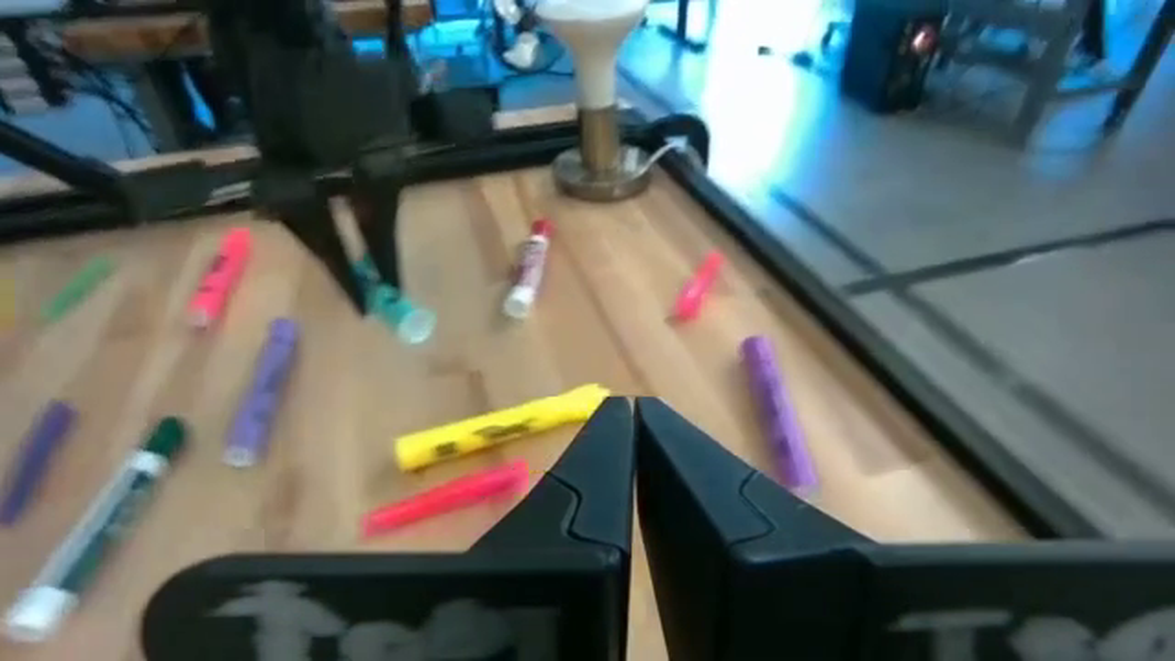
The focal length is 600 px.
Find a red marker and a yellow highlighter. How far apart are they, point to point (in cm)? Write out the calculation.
Red marker: pixel (459, 494), depth ~ 30.3 cm
Yellow highlighter: pixel (430, 447), depth ~ 31.8 cm
Gap across the image ~ 2.8 cm
Depth gap = 31.8 - 30.3 = 1.5 cm
Distance = sqrt(gap across the image**2 + depth gap**2) = sqrt(2.8**2 + 1.5**2) = 3.2 cm
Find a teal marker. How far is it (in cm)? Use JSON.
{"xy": [46, 603], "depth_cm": 25.4}
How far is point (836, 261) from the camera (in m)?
2.037
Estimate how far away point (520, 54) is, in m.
3.460
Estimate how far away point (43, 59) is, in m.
1.359
